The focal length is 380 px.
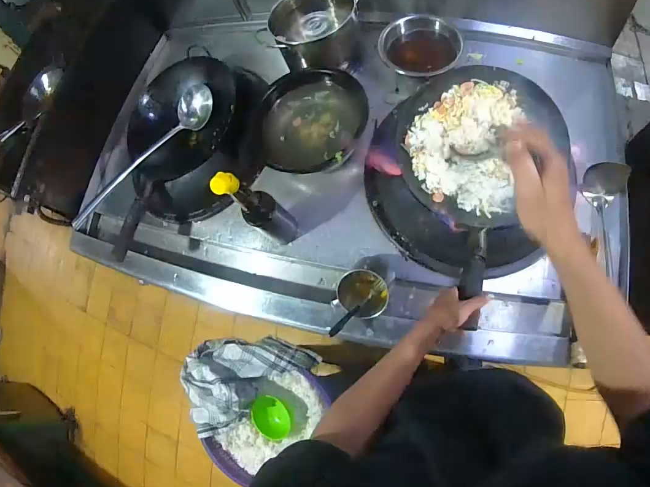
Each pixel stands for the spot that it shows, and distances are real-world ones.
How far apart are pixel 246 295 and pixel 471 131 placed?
602 millimetres

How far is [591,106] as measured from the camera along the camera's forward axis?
0.733 metres

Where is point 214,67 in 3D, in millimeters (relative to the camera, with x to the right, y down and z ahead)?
(-306, -440, 883)

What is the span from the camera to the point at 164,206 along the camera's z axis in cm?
89.5

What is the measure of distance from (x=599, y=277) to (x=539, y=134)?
0.167 metres

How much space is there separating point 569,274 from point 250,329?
1.388 meters

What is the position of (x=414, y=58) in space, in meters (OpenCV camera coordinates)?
(0.214, -0.469, 0.861)

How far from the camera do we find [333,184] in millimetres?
866

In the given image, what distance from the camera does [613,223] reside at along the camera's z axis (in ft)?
2.194

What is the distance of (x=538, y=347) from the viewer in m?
0.636

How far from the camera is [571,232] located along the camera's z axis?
0.305m

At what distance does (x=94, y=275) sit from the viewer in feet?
6.398

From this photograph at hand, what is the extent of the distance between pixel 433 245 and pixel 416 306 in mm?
143

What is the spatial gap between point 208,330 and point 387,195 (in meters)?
1.172

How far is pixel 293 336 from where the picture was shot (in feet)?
4.703

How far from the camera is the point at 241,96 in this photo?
88.8 centimetres

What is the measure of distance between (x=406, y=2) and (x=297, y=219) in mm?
689

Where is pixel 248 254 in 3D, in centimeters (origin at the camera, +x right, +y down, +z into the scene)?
(-18.2, 2.8, 88.6)
